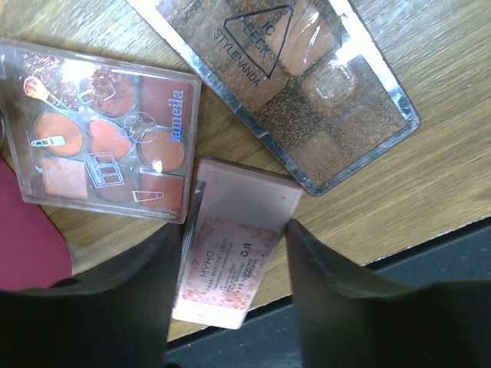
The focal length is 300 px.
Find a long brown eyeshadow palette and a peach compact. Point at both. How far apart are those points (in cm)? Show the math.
Long brown eyeshadow palette: pixel (299, 68), depth ≈ 10.5 cm
Peach compact: pixel (101, 129), depth ≈ 11.7 cm
Gap in the image plane ≈ 7.8 cm
Depth gap = 11.7 − 10.5 = 1.2 cm
Straight-line distance = √(gap in the image plane² + depth gap²) = √(7.8² + 1.2²) = 7.9 cm
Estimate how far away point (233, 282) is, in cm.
15.6
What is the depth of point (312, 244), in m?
0.107
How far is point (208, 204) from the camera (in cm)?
13.1
